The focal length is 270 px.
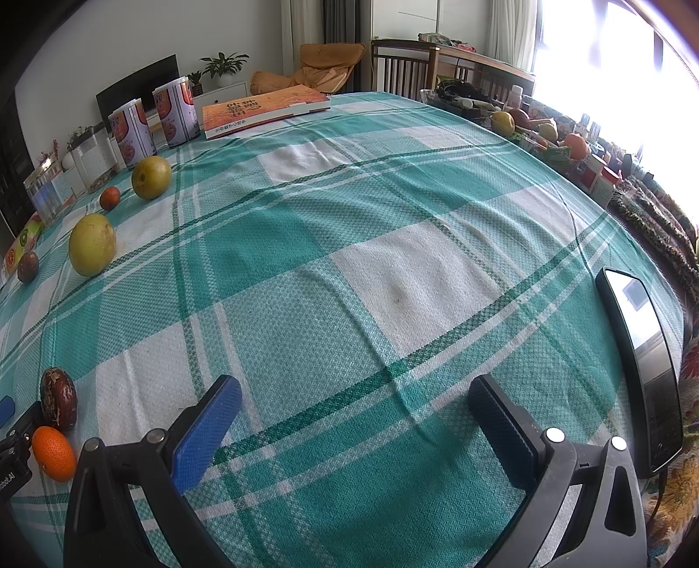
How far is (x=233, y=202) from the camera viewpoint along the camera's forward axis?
0.196 m

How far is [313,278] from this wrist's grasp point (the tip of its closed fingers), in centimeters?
5.6

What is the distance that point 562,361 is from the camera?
0.366 ft

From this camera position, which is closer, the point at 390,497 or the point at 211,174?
the point at 390,497

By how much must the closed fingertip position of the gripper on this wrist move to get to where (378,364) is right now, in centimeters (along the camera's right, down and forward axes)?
(1.0, -0.8, -1.2)

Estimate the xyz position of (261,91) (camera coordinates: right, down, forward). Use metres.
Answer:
(-0.613, -1.399, 1.317)

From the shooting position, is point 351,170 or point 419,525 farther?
point 351,170

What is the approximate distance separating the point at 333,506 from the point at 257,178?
0.248m

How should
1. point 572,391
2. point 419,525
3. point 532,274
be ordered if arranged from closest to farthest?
point 419,525 < point 572,391 < point 532,274

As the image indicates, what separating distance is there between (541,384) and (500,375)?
2.5 cm

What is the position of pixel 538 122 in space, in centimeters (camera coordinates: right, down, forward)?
(48.1, -46.4, 45.8)

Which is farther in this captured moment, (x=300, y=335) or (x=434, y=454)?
(x=300, y=335)

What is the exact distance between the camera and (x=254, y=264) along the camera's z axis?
0.504 ft

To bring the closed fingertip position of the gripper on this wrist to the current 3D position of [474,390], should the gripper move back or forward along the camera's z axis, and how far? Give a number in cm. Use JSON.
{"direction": "back", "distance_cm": 2.9}

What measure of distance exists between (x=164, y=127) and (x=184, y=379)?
1.439ft

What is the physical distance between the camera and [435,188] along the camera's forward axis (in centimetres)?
20.4

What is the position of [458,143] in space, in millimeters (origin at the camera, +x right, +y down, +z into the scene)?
(130, -194, 274)

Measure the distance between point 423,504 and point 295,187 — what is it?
0.735 ft

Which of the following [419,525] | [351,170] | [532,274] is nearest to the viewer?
[419,525]

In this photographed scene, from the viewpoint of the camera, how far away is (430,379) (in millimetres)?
112

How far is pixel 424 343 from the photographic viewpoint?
12.3 cm

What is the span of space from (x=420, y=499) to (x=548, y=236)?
20.7 cm

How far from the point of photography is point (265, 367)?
11.6 cm

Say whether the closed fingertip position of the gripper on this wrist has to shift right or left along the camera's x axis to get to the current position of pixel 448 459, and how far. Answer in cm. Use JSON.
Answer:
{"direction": "right", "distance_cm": 3.7}

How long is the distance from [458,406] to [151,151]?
53.3cm

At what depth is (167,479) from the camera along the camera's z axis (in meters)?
0.044

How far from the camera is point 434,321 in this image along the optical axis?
0.426ft
